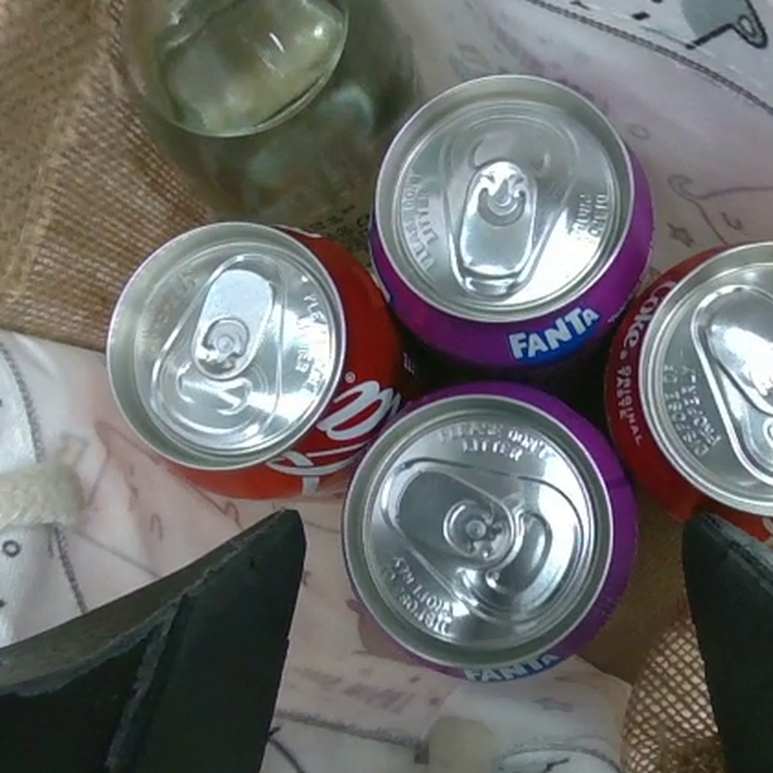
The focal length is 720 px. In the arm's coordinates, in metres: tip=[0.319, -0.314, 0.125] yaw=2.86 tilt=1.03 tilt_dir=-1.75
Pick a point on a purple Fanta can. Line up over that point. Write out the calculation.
Purple Fanta can: at (510, 236)
Where the gripper would land: (494, 533)
Offset right in the picture ~ 0.004 m
Offset up in the picture ~ 0.061 m
Picture right, in the arm's axes = (cos(yaw), sin(yaw)) = (cos(2.86), sin(2.86)) = (-0.961, 0.278)
Picture up, in the arm's axes = (-sin(yaw), cos(yaw)) = (-0.278, -0.961)
Move = offset right * picture right + offset up * picture up = 0.004 * (-0.961, 0.278) + 0.061 * (-0.278, -0.961) = (-0.021, -0.058) m
Target = tip + move = (0.319, -0.314) + (-0.021, -0.058) = (0.298, -0.372) m
Distance to move = sqrt((-0.021)**2 + (-0.058)**2) = 0.062 m
Already lined up (within 0.02 m)? 0.062 >= 0.02, so no
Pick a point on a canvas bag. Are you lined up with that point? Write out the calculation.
Canvas bag: at (45, 186)
Where the gripper would land: (494, 533)
Offset right in the picture ~ -0.094 m
Offset up in the picture ~ 0.074 m
Picture right, in the arm's axes = (cos(yaw), sin(yaw)) = (cos(2.86), sin(2.86)) = (-0.961, 0.278)
Picture up, in the arm's axes = (-sin(yaw), cos(yaw)) = (-0.278, -0.961)
Move = offset right * picture right + offset up * picture up = -0.094 * (-0.961, 0.278) + 0.074 * (-0.278, -0.961) = (0.070, -0.097) m
Target = tip + move = (0.319, -0.314) + (0.070, -0.097) = (0.389, -0.411) m
Distance to move = sqrt(0.070**2 + (-0.097)**2) = 0.120 m
Lined up (within 0.02 m)? 0.120 >= 0.02, so no
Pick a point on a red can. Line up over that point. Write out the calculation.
Red can: at (262, 367)
Where the gripper would land: (494, 533)
Offset right in the picture ~ -0.049 m
Offset up in the picture ~ 0.035 m
Picture right, in the arm's axes = (cos(yaw), sin(yaw)) = (cos(2.86), sin(2.86)) = (-0.961, 0.278)
Picture up, in the arm's axes = (-sin(yaw), cos(yaw)) = (-0.278, -0.961)
Move = offset right * picture right + offset up * picture up = -0.049 * (-0.961, 0.278) + 0.035 * (-0.278, -0.961) = (0.037, -0.047) m
Target = tip + move = (0.319, -0.314) + (0.037, -0.047) = (0.356, -0.361) m
Distance to move = sqrt(0.037**2 + (-0.047)**2) = 0.060 m
Already lined up (within 0.02 m)? 0.060 >= 0.02, so no
